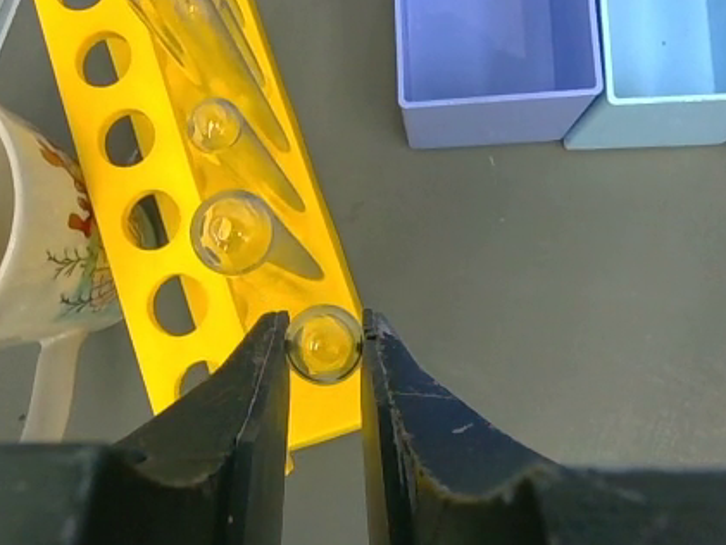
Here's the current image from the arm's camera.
Given the spot at pixel (x=402, y=356) and the spot at pixel (x=114, y=12), the farther one from the lens is the spot at pixel (x=114, y=12).
Ranking the spot at pixel (x=542, y=16) and the spot at pixel (x=28, y=523) by depth, the farther comes out as the spot at pixel (x=542, y=16).
Between the spot at pixel (x=680, y=7) and the spot at pixel (x=176, y=411), the more distant from the lens is the spot at pixel (x=680, y=7).
